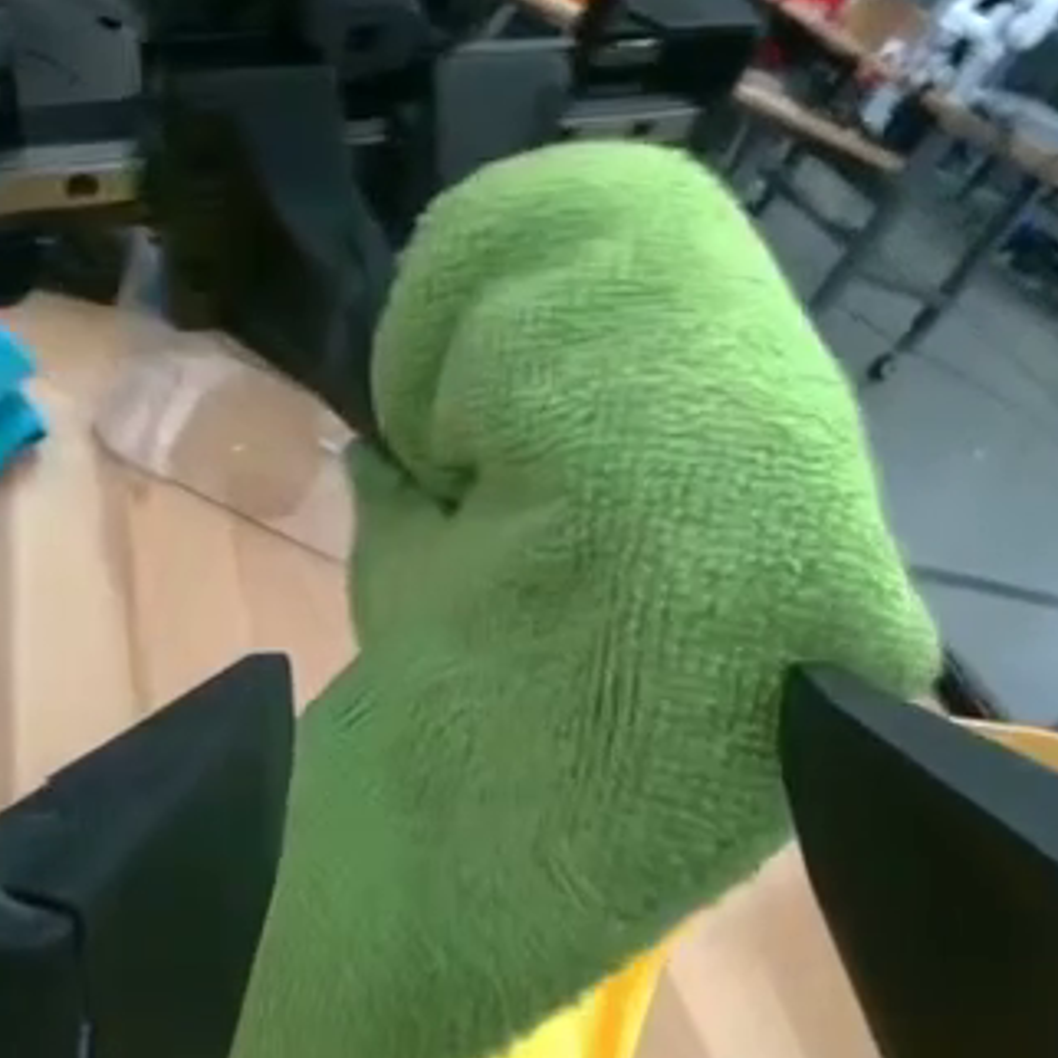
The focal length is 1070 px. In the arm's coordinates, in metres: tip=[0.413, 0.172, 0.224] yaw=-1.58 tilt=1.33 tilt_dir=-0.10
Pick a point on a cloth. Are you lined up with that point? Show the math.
Cloth: at (619, 570)
Spot straight below the gripper: (501, 763)
Offset right in the image ≈ 0.006 m
Offset up in the image ≈ 0.011 m
Image right, in the arm's axes = (cos(yaw), sin(yaw)) = (cos(-1.58), sin(-1.58)) = (-0.009, -1.000)
Image up, in the arm's axes = (-sin(yaw), cos(yaw)) = (1.000, -0.009)
Move = offset right × image right + offset up × image up = 0.006 × (-0.009, -1.000) + 0.011 × (1.000, -0.009) = (0.011, -0.006) m
Target = tip + move = (0.413, 0.172) + (0.011, -0.006) = (0.424, 0.166) m
Length of the move = √(0.011² + (-0.006)²) = 0.013 m
Lined up (within 0.02 m)? 0.013 < 0.02, so yes
